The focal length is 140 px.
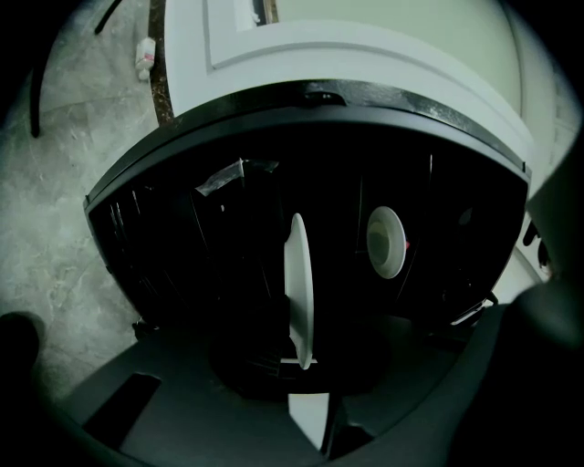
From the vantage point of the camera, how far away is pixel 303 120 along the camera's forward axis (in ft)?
0.249

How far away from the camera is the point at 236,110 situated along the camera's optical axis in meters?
0.070

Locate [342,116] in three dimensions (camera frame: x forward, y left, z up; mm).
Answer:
(72, -32, 78)

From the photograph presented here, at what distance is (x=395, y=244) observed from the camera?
0.686 feet

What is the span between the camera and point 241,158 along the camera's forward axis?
123 mm

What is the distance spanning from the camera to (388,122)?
7.1 cm

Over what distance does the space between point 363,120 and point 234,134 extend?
0.295 ft

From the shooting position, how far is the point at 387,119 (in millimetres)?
69

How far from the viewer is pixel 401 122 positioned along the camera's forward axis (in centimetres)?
6.9

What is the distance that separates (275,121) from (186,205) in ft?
1.007

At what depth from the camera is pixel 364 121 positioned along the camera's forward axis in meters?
0.073

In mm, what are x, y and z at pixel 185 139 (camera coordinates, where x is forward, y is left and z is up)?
(77, 83, 72)

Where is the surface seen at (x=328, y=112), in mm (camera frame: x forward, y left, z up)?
(71, -22, 79)

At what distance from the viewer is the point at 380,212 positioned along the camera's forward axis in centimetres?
24.7
